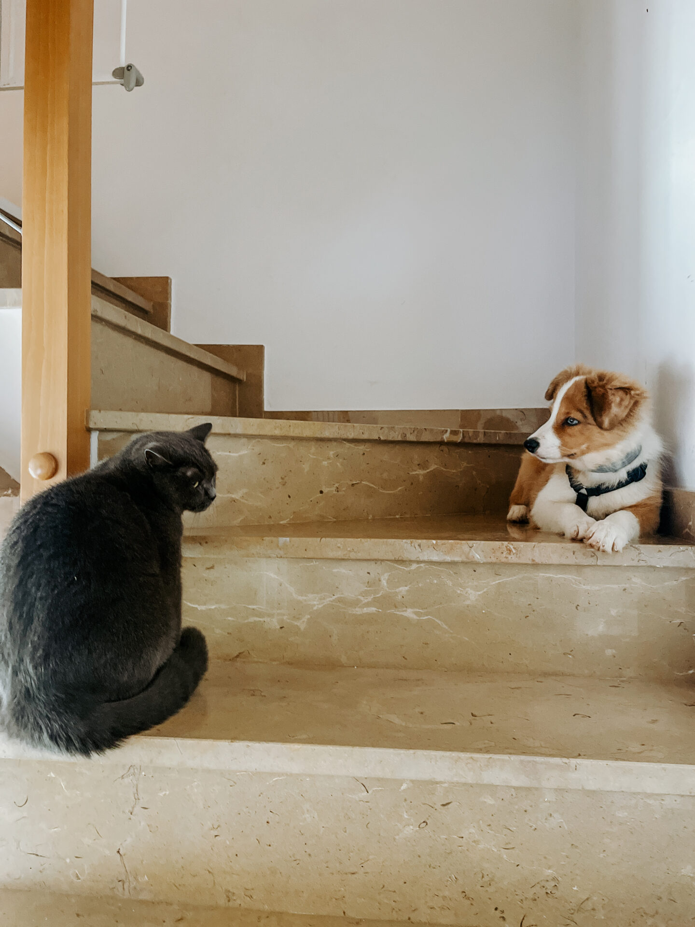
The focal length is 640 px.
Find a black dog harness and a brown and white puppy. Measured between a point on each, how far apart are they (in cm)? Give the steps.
Black dog harness: at (602, 489), depth ≈ 84.4 cm
Brown and white puppy: at (592, 463), depth ≈ 85.8 cm
Difference across the image ≈ 3.6 cm
Depth difference = 85.8 - 84.4 = 1.4 cm
Distance = √(difference across the image² + depth difference²) = √(3.6² + 1.4²) = 3.9 cm
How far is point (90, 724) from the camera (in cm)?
55.2
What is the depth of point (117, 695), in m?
0.571
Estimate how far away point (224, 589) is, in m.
0.759
